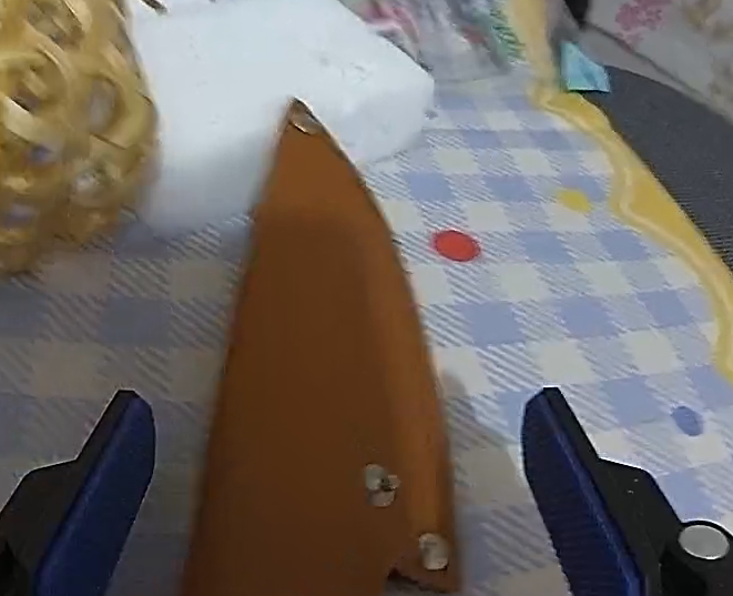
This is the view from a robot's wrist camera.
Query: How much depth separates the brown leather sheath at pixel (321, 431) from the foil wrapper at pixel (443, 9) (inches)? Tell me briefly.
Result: The gap is 6.0 inches.
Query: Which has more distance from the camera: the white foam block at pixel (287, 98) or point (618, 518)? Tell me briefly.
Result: It would be the white foam block at pixel (287, 98).
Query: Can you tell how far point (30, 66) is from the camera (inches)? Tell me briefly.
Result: It's roughly 4.0 inches from the lens.
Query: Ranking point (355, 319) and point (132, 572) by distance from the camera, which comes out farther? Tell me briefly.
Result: My answer is point (355, 319).
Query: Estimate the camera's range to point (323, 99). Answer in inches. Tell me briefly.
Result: It's about 7.4 inches away.
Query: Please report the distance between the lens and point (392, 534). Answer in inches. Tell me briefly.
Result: It's about 4.9 inches away.
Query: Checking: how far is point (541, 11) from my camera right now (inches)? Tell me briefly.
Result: It's 12.1 inches away.
